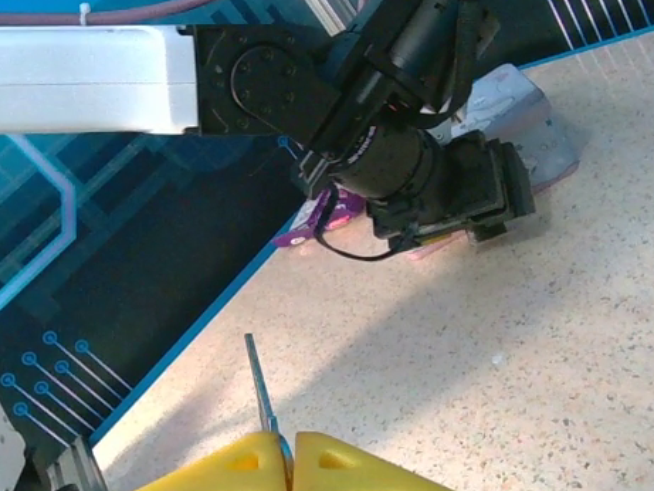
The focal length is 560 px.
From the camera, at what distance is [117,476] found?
58.6cm

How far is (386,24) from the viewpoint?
1.003 ft

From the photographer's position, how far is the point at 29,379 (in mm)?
702

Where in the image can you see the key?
[261, 385]

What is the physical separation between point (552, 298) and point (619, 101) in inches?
9.76

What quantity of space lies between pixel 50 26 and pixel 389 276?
1.196ft

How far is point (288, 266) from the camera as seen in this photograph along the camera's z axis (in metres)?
0.73

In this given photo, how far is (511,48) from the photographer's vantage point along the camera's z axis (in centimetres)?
77.5

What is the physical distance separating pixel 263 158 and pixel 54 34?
60.0 cm

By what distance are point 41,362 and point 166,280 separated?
20.1 centimetres

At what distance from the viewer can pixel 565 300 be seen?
387 millimetres

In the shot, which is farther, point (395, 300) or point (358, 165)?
point (395, 300)

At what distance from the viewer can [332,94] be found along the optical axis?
0.995 ft

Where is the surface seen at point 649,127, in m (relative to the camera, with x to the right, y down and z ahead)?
(0.264, -0.097, 0.477)

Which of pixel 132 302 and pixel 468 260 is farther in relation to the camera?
pixel 132 302

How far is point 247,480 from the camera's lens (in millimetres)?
73

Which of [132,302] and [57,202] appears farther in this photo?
[132,302]

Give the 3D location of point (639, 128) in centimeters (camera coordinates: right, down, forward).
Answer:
(25.9, -9.7, 48.4)
